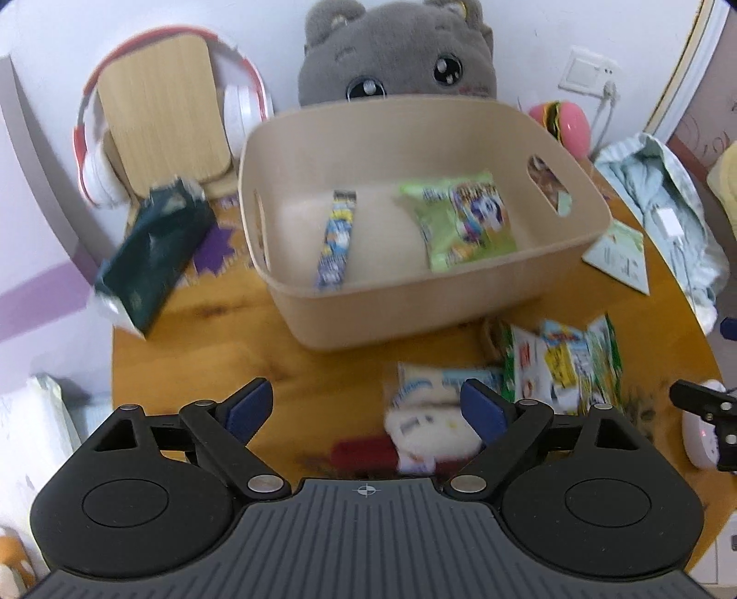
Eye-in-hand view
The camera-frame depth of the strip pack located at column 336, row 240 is 0.32 metres.
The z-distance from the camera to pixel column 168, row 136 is 0.31 metres.
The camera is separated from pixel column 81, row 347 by 0.45 metres.
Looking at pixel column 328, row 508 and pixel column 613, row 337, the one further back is pixel column 613, row 337.
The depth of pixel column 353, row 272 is 0.33 metres.
